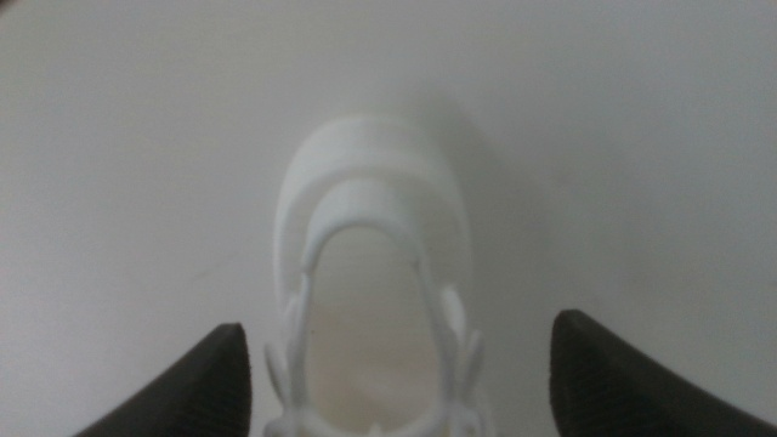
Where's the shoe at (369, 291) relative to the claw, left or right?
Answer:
left
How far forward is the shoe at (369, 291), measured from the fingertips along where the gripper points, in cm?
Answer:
4.6
